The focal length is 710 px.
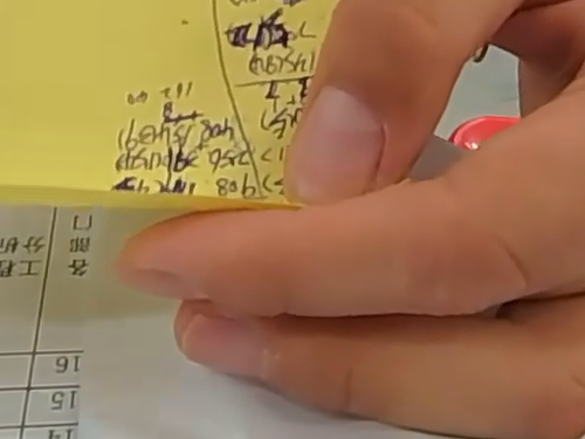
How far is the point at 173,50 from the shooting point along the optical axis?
0.381ft

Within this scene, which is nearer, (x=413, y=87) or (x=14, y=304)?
(x=413, y=87)

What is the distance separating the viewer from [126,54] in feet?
0.382

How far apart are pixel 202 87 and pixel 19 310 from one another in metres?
0.048

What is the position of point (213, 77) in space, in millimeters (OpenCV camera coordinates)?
(-13, -23, 115)

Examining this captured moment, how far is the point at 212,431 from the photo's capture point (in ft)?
0.326

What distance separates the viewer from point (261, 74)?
114 millimetres

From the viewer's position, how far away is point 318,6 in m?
0.117

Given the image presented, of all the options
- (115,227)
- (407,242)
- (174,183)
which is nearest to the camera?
(407,242)

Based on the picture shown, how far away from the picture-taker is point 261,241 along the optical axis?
8.5cm

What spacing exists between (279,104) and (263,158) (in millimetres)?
10

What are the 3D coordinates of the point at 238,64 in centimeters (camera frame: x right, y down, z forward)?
(-0.9, -2.5, 11.5)

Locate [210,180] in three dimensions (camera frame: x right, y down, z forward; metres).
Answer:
(-0.012, -0.006, 0.105)

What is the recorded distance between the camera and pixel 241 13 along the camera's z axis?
11.8 cm

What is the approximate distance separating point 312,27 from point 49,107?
0.044m

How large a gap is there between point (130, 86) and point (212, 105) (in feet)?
0.046

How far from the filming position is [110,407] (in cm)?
10.4

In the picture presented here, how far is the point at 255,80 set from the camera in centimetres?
11.4

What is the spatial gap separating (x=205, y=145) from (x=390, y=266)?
4.0 centimetres

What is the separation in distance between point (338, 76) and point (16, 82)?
0.055 metres

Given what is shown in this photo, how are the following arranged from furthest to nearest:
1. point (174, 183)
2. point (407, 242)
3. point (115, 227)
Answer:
point (115, 227)
point (174, 183)
point (407, 242)

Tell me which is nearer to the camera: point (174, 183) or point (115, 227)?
point (174, 183)
